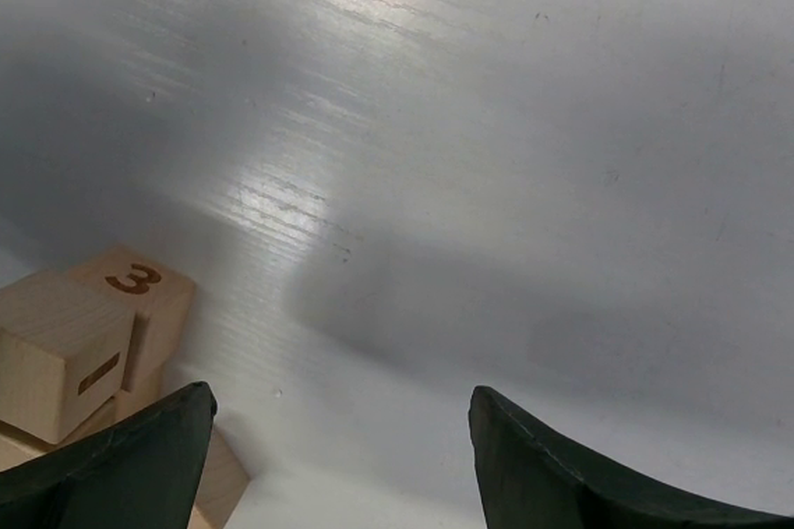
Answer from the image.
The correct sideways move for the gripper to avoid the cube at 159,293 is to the right.
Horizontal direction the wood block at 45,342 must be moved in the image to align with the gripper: right.
